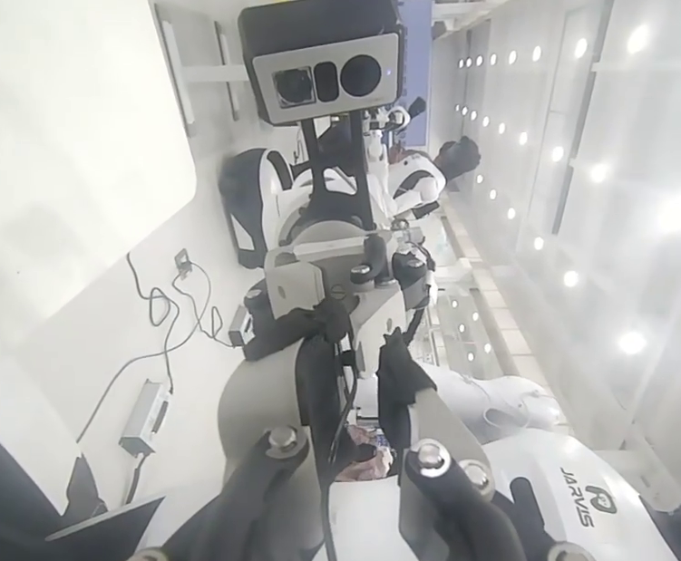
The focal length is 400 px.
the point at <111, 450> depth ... 1.37 metres
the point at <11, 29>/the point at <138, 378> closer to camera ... the point at <11, 29>
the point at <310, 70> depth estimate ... 0.19 metres
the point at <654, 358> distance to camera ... 4.30 metres
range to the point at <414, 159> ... 2.45 metres
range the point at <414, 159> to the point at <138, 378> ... 1.82 metres
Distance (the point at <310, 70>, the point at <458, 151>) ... 2.57 metres
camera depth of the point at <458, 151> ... 2.57 metres
